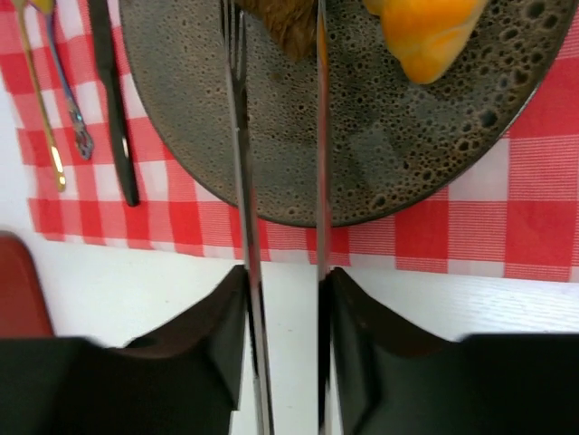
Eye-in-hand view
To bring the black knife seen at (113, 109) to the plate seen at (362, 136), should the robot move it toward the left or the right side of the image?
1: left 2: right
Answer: 2
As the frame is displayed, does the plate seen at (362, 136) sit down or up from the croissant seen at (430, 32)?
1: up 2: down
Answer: 2
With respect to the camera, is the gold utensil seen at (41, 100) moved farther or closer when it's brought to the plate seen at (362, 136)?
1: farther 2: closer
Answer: 2
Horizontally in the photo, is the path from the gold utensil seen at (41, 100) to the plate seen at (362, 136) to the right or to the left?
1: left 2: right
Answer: 2
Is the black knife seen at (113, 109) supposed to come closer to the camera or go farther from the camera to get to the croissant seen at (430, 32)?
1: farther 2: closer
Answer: 2
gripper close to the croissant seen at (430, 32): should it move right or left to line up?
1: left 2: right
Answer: 2
